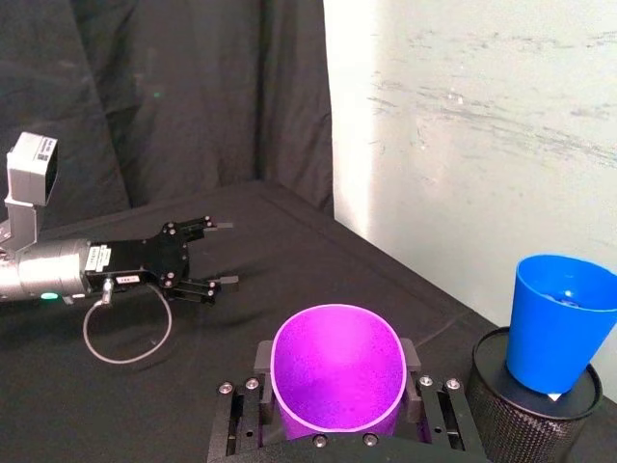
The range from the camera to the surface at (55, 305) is 20.3 in.
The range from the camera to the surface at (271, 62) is 33.4 in.
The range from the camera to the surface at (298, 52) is 33.2 in.
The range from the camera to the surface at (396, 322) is 18.4 in.
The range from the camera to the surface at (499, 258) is 29.4 in.
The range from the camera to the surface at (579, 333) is 8.8 in.
